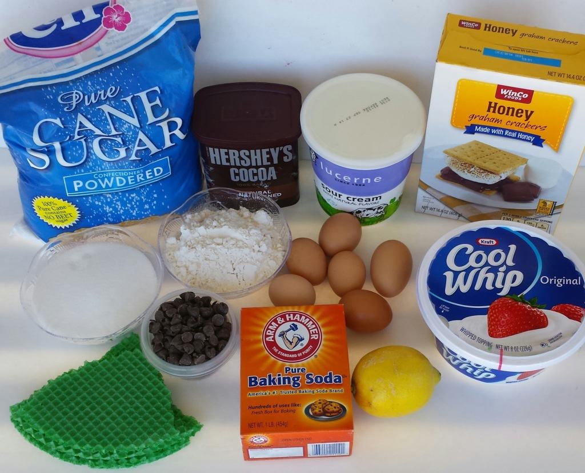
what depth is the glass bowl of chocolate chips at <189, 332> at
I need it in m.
0.827
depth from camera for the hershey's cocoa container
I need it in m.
0.894
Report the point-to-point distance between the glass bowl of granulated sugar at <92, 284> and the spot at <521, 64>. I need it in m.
0.430
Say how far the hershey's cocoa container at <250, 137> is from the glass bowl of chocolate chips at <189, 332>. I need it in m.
0.195
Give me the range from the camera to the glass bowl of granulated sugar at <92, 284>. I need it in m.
0.881
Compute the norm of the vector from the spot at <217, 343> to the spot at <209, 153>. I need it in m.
0.191
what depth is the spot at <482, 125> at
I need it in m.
0.837
